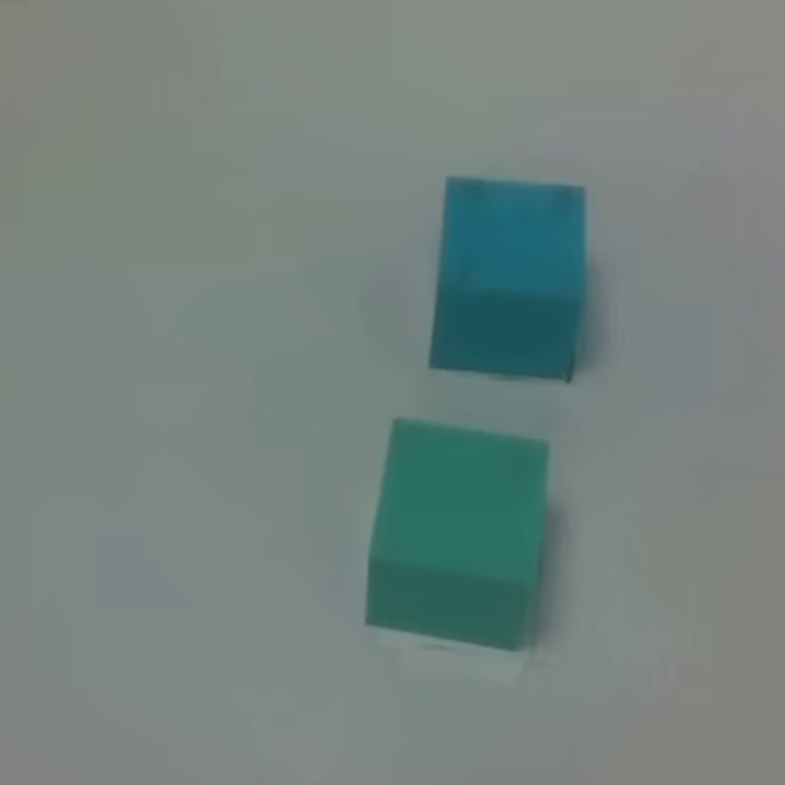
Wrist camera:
How wide do my fingers need to spread to hold the blue block at (512, 238)?

1.6 inches.

Is the teal-green cube at (463, 493) more than 1.1 inches in width? Write 1 for yes and 0 for no.

1

distance camera the teal-green cube at (463, 493)

14.4 inches.

depth of the blue block at (512, 238)

16.2 inches.

The teal-green cube at (463, 493) and the blue block at (512, 238): distance?

3.3 inches.

